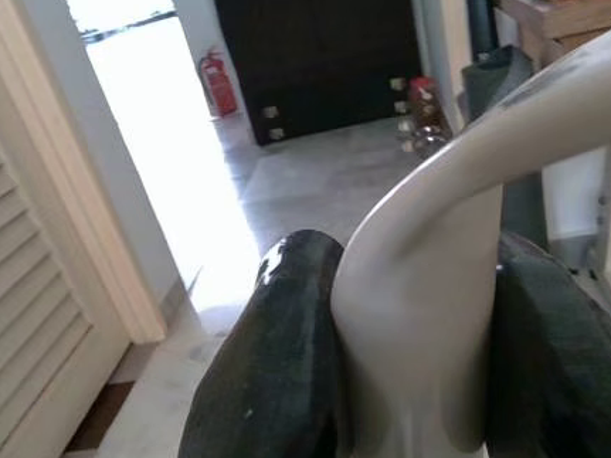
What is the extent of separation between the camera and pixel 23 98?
1.321 m

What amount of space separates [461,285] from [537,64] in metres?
0.936

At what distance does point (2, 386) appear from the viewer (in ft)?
3.706

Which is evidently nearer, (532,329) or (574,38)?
(532,329)

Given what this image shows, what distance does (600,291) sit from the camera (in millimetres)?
1257

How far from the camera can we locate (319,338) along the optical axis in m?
0.065

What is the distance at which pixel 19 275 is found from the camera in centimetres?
124.1

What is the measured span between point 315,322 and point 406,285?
1.2cm

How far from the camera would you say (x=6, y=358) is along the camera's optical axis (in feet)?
3.798

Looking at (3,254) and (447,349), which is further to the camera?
(3,254)

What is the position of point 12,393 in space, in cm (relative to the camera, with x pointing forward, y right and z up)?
(114.9, -58.0, -32.7)

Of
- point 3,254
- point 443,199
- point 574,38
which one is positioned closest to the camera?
point 443,199

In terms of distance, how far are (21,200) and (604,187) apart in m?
1.268

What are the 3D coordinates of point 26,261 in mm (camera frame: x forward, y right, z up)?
(1268, -603, -71)

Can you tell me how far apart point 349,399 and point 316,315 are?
0.013 meters

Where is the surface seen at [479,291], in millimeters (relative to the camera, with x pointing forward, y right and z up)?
(63, 20, -7)

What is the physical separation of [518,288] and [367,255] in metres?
0.022

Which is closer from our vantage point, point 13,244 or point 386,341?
point 386,341

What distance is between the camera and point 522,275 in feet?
0.235

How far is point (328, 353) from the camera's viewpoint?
0.210 ft

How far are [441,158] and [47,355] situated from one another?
137.4 centimetres

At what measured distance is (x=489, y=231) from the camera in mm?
62

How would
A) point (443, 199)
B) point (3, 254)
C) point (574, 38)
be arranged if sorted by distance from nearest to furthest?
1. point (443, 199)
2. point (574, 38)
3. point (3, 254)
